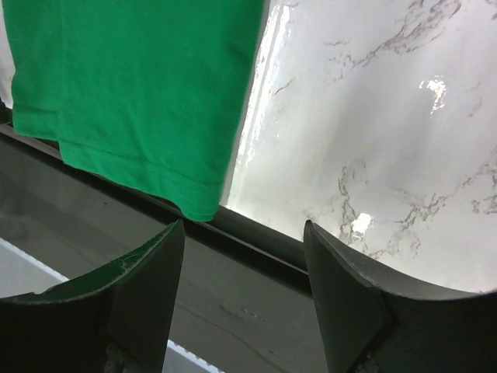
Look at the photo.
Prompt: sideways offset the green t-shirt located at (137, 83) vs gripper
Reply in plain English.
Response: The lateral move that lines the hand up with the green t-shirt located at (137, 83) is 6.0 cm left.

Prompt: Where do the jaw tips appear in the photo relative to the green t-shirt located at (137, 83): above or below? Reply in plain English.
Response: The jaw tips appear below the green t-shirt located at (137, 83) in the photo.

